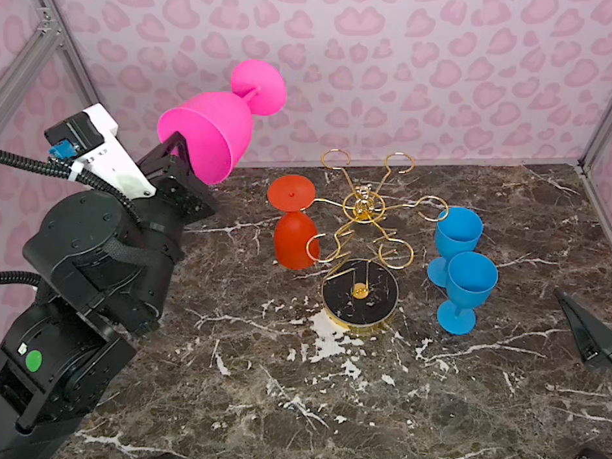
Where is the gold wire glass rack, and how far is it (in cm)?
(361, 285), 97.6 cm
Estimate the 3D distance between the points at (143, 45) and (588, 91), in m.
0.990
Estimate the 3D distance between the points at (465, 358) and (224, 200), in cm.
64.2
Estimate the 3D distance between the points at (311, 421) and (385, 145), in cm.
67.7
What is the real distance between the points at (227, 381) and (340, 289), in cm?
27.3
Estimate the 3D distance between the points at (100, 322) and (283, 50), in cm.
78.4
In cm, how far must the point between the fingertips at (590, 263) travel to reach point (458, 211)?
40.5
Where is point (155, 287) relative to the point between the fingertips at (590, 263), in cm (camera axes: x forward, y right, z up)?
-10.0, -41.6, -0.8
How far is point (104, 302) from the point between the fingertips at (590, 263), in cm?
46.1
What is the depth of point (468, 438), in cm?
82.1
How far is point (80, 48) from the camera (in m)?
1.009
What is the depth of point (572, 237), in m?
1.086
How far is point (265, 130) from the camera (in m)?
1.188
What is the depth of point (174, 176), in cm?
43.0
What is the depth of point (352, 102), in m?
1.127
